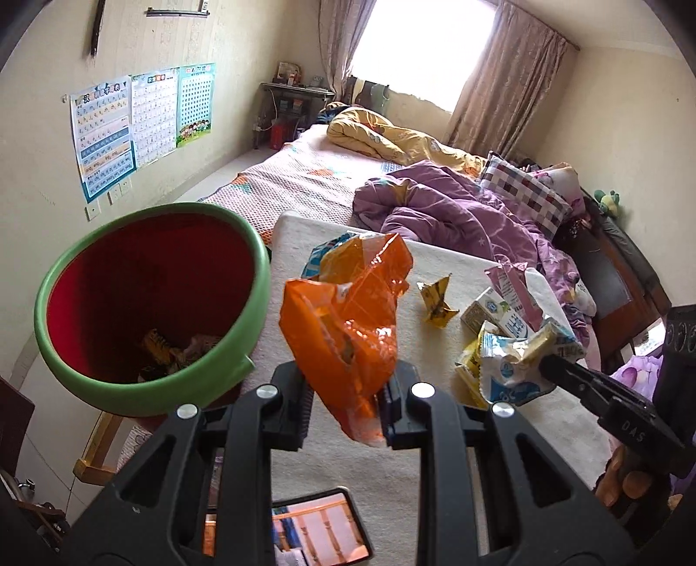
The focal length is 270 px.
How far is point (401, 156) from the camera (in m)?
1.673
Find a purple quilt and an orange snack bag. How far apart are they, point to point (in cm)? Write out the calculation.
Purple quilt: pixel (447, 208), depth ~ 87.1 cm
Orange snack bag: pixel (348, 322), depth ~ 8.4 cm
Difference across the image ~ 42.7 cm
Depth difference = 87.1 - 8.4 = 78.7 cm
Straight-line distance = sqrt(difference across the image**2 + depth difference**2) = sqrt(42.7**2 + 78.7**2) = 89.5 cm
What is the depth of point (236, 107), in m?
1.913
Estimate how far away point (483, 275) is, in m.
0.413
